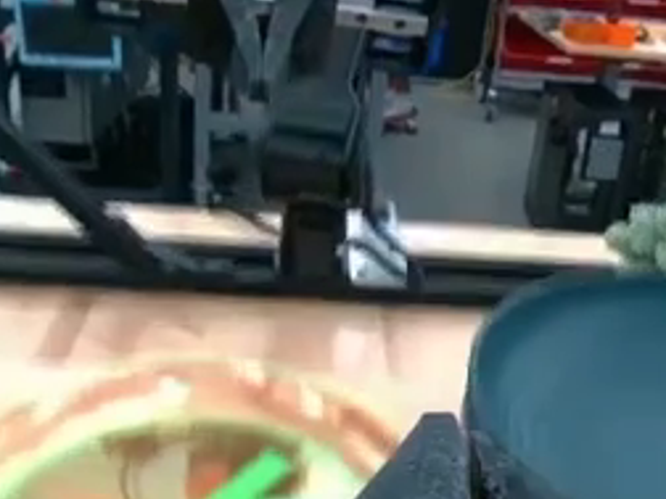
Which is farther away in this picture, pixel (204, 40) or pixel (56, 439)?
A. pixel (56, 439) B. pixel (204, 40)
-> B.
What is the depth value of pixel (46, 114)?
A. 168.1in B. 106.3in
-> B.
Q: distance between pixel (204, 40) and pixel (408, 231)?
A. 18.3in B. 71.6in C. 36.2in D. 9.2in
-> A.
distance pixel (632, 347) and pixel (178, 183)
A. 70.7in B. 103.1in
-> B.
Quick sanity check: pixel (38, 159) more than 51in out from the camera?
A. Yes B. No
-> B.
